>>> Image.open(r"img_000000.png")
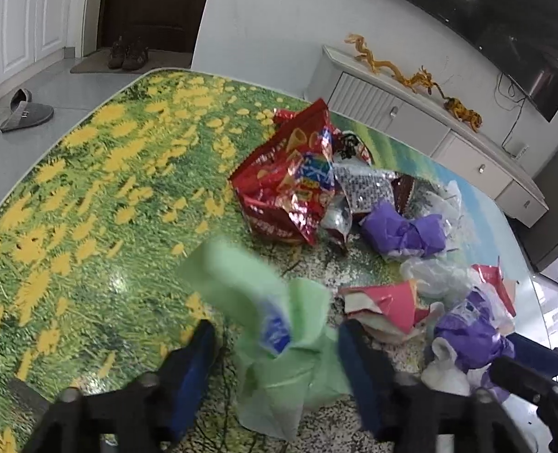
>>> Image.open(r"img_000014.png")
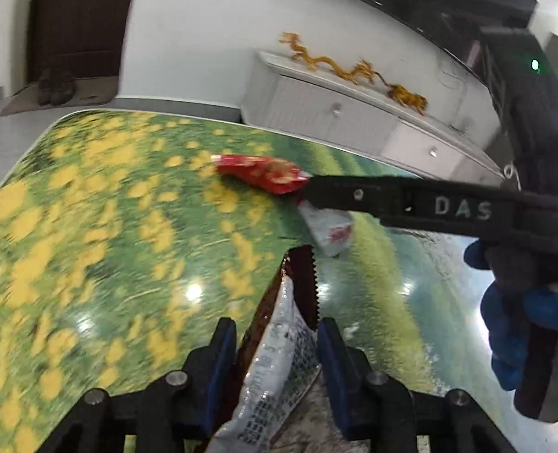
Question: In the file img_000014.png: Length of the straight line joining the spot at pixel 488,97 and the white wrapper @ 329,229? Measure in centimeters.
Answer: 207

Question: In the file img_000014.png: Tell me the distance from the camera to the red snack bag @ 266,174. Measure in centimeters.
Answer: 19

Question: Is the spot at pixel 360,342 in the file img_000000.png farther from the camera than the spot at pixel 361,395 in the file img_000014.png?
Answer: yep

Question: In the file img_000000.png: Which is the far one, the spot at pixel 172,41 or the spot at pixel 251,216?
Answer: spot at pixel 172,41

